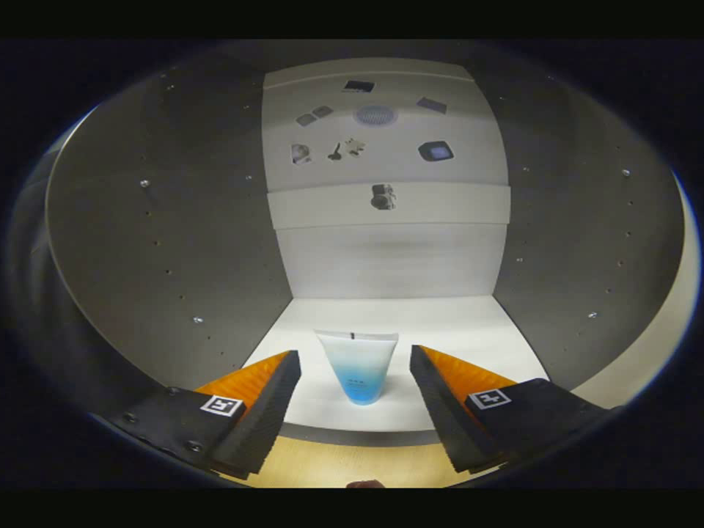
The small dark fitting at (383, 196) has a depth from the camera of 14 inches.
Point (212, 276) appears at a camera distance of 10 inches.
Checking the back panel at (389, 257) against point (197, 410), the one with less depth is point (197, 410).
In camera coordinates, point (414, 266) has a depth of 16 inches.
